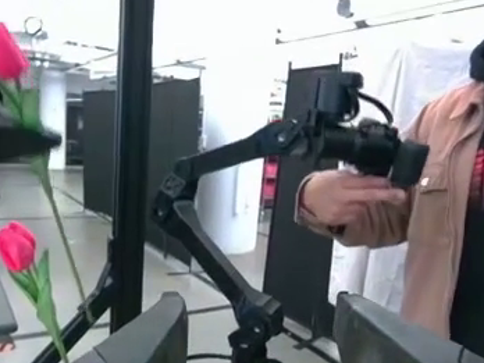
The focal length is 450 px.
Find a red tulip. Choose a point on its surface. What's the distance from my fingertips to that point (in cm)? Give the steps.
Where the fingertips would meet: pixel (265, 311), depth ~ 11.0 cm
Red tulip: pixel (14, 239), depth ~ 48.3 cm
Forward = object depth - fingertip depth = 48.3 - 11.0 = 37.3 cm
Right of the fingertips ~ -23.5 cm
Down from the fingertips ~ -1.1 cm
Total distance = sqrt(forward**2 + right**2 + down**2) = sqrt(37.3**2 + (-23.5)**2 + (-1.1)**2) = 44.1 cm
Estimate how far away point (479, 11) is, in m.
3.09
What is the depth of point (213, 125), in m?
4.50
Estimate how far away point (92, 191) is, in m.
5.60
